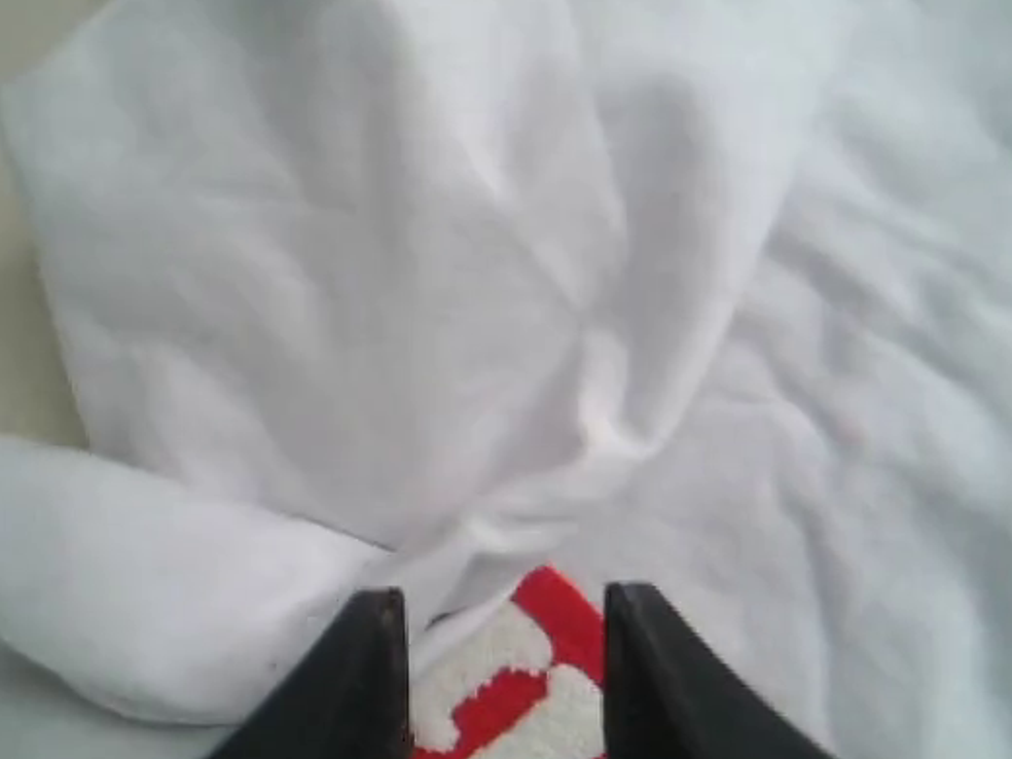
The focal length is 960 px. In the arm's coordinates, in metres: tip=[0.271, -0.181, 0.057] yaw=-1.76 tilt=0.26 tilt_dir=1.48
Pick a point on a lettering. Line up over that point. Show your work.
Lettering: at (536, 736)
Spot straight below the gripper: (593, 438)
Gap right in the image ~ -0.010 m
Gap up in the image ~ -0.071 m
Image right, in the arm's axes = (cos(yaw), sin(yaw)) = (cos(-1.76), sin(-1.76)) = (-0.188, -0.982)
Image up, in the arm's axes = (-sin(yaw), cos(yaw)) = (0.982, -0.188)
Move = gap right * image right + gap up * image up = -0.010 * (-0.188, -0.982) + (-0.071) * (0.982, -0.188) = (-0.068, 0.023) m
New position = tip + move = (0.271, -0.181) + (-0.068, 0.023) = (0.203, -0.158) m
Length of the move = sqrt((-0.068)**2 + 0.023**2) = 0.072 m
Already lined up (within 0.02 m)? 0.072 >= 0.02, so no
